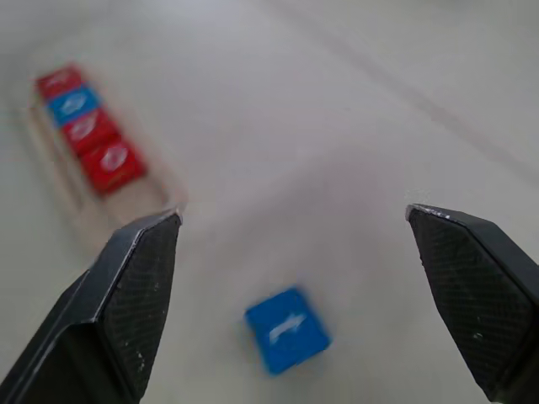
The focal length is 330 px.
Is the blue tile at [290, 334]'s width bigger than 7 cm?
No.
